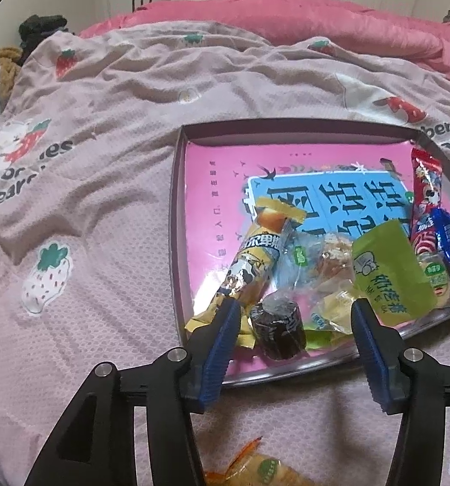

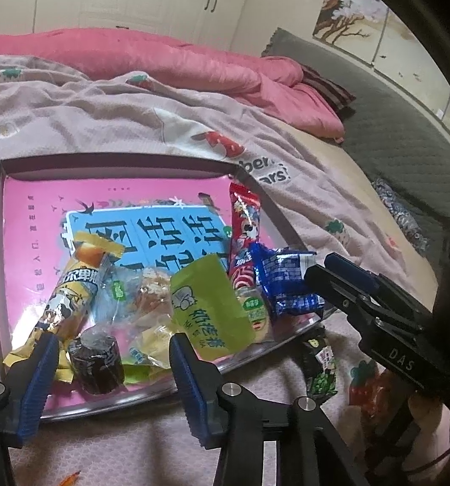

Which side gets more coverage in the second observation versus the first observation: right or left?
right
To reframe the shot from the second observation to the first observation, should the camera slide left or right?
left
